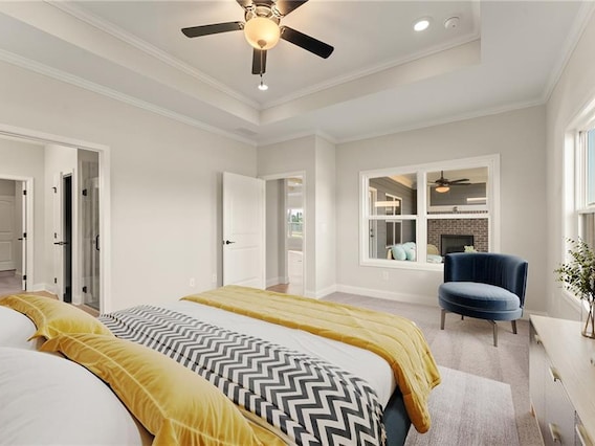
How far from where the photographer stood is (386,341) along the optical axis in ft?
4.76

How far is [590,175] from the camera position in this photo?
251 centimetres

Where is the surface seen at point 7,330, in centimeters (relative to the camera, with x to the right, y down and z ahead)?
(-119, 44, 116)

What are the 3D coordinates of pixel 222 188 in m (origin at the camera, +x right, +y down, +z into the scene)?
(-1.19, -0.54, 4.53)

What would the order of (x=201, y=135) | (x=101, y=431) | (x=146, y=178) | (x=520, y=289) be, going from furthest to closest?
(x=201, y=135), (x=146, y=178), (x=520, y=289), (x=101, y=431)

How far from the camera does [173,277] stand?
12.6 ft

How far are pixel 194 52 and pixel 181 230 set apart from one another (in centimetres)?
219

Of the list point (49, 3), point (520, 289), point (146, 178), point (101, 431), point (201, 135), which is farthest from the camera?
point (201, 135)

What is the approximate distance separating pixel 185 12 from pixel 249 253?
333 centimetres

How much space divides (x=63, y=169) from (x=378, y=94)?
489 cm

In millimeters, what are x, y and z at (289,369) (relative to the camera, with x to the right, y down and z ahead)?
(-31, 555, 1091)

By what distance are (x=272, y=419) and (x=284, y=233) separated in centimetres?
521

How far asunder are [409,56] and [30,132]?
3803 millimetres

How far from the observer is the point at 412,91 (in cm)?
327

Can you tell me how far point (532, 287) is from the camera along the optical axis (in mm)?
3576

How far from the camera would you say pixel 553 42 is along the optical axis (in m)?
2.41

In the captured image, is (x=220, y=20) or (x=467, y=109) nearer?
(x=220, y=20)

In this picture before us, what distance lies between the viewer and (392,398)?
1333 mm

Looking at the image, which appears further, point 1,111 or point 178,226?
point 178,226

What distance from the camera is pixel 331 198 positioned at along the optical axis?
501cm

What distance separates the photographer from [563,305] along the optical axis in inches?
108

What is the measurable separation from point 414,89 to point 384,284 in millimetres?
2823

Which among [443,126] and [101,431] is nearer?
[101,431]
